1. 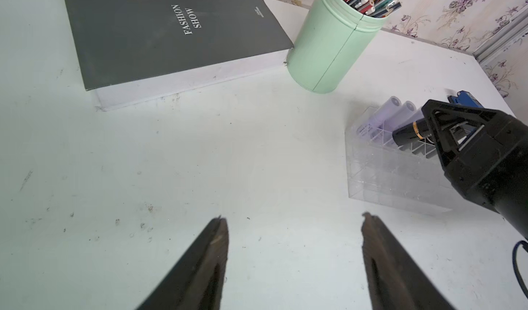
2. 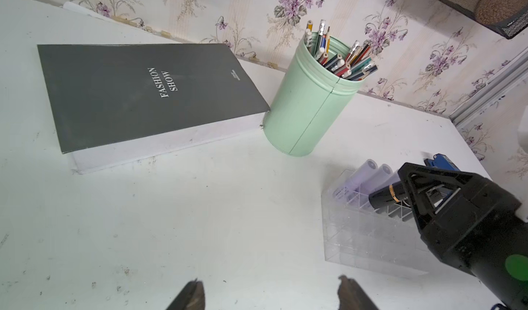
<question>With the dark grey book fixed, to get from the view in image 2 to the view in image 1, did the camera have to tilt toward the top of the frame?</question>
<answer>no</answer>
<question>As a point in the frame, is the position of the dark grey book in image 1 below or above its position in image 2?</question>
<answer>above</answer>
